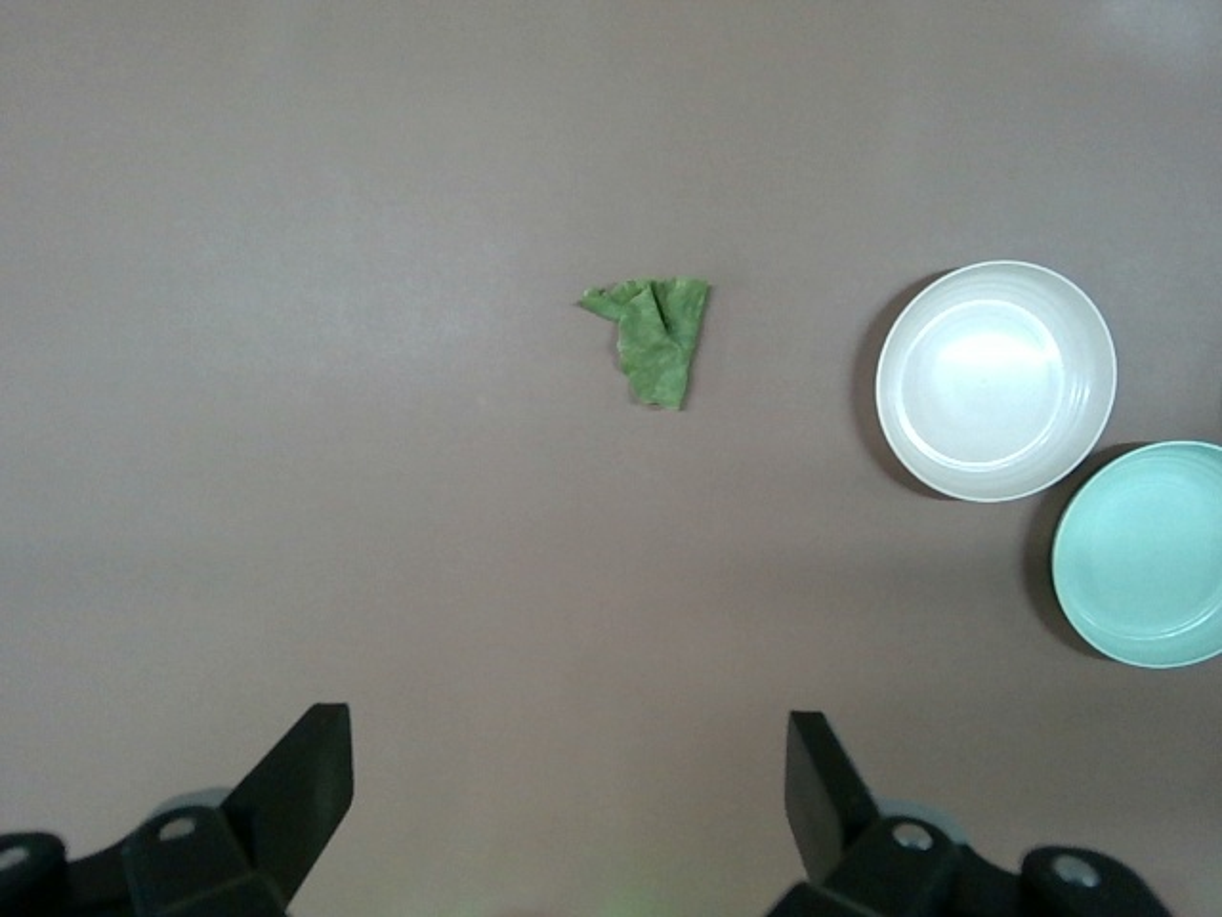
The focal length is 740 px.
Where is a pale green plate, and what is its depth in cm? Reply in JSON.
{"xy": [1138, 533], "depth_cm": 63.6}
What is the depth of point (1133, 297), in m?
0.619
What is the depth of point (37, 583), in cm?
66.5
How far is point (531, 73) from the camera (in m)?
0.604
